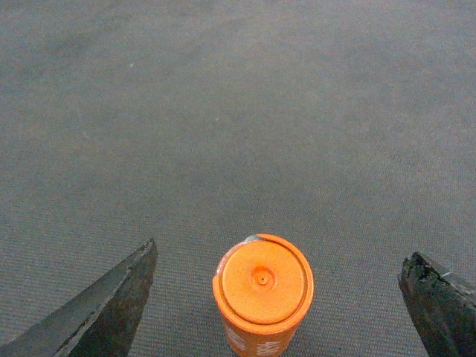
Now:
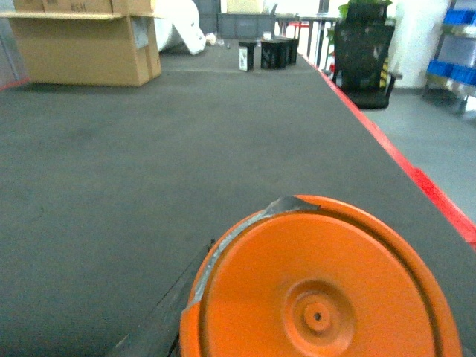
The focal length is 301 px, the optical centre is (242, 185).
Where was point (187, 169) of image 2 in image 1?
[245, 125]
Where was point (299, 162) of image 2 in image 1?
[444, 118]
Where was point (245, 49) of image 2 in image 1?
out of view
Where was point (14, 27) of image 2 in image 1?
out of view
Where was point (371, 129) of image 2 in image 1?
out of view
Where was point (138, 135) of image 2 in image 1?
[158, 50]
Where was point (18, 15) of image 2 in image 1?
out of view
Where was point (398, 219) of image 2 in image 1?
out of view
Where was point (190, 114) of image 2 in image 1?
[236, 13]
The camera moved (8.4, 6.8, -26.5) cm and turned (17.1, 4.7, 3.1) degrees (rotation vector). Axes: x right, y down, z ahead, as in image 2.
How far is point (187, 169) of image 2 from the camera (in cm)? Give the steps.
Match in image 1: (245, 125)
Lens distortion: small
Without the rotation = (245, 125) rotated by (-17.1, -4.7, -3.1) degrees = (219, 216)
Disparity in y = 216 - 169 = 47 px
Pixels from centre = 216 - 185 = 31 px
Depth = (focal length × move down - pixels from centre × move ahead) / disparity = (301 × 6.8 - 31 × (-26.5)) / 47 = (2046.8 - (-821.5)) / 47 = 2868.3 / 47 = 61.0 cm
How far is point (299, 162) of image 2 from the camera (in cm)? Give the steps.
Match in image 1: (444, 118)
Lens distortion: small
Without the rotation = (444, 118) rotated by (-17.1, -4.7, -3.1) degrees = (404, 201)
Disparity in x = 404 - 299 = 105 px
Pixels from centre = 404 - 242 = 162 px
Depth = (focal length × move right - pixels from centre × move ahead) / disparity = (301 × 8.4 - 162 × (-26.5)) / 105 = (2528.4 - (-4293)) / 105 = 6821.4 / 105 = 65.0 cm
